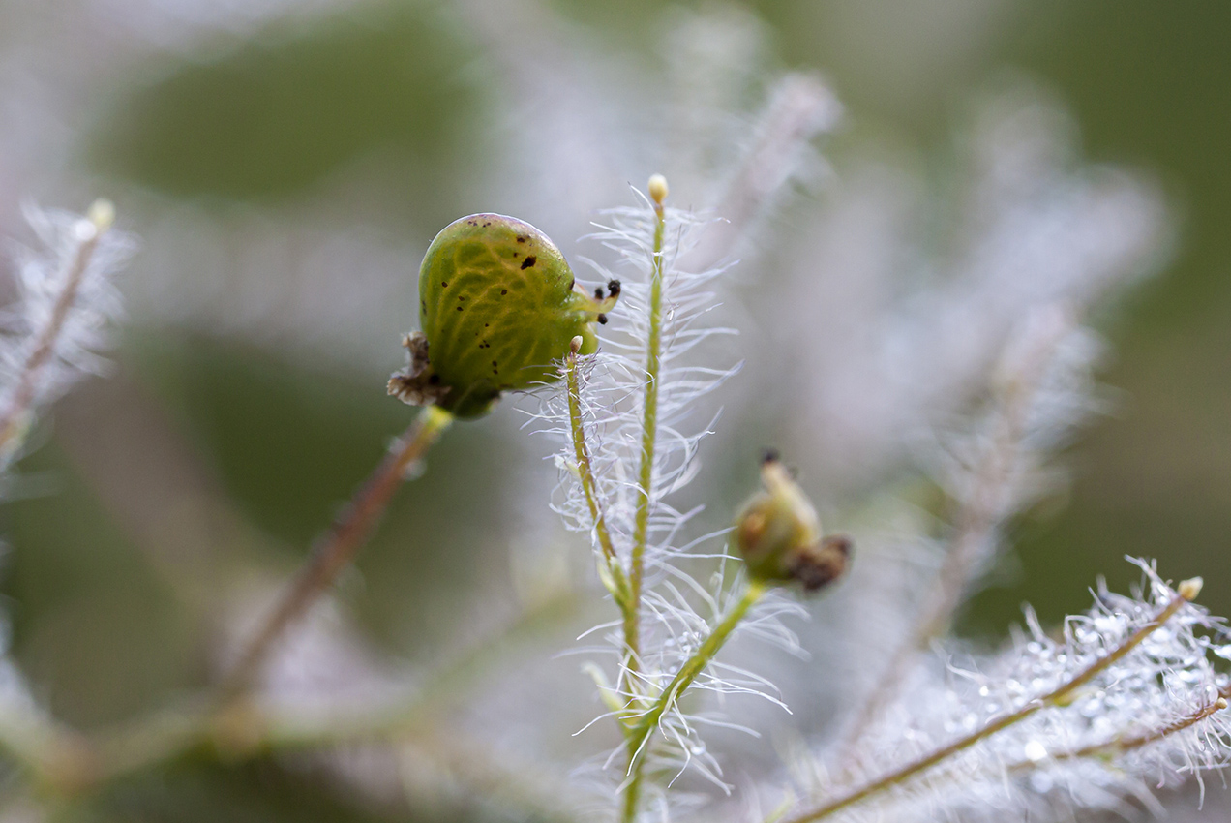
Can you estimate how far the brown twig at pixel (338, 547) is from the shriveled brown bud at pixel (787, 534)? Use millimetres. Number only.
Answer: 14
